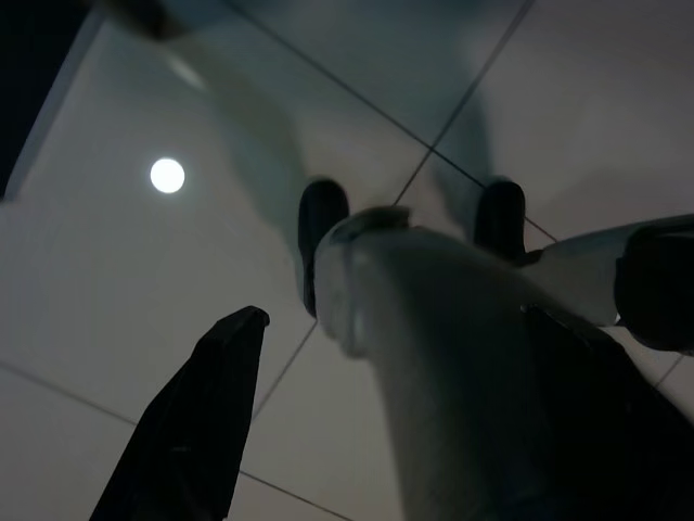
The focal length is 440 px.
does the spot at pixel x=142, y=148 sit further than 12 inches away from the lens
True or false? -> true
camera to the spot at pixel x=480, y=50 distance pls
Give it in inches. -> That's 22.6 inches.
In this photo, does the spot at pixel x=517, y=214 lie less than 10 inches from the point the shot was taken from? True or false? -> false
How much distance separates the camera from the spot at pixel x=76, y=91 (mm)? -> Depth: 527 millimeters.
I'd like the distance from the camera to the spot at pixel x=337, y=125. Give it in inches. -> The depth is 22.7 inches.
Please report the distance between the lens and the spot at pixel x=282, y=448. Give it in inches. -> I'd estimate 26.4 inches.
